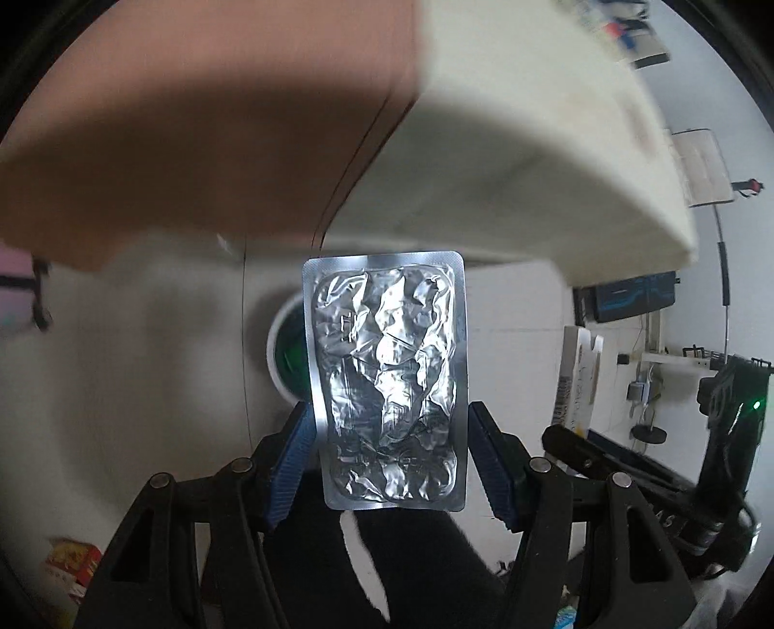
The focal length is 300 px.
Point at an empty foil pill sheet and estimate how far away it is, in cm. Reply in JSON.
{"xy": [387, 381], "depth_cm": 12.8}
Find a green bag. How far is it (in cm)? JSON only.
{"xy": [286, 358], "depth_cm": 61.2}
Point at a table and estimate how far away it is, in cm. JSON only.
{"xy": [483, 169], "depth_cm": 19.1}
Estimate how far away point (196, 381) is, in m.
0.684
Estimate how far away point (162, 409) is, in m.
0.643
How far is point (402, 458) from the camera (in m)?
0.128
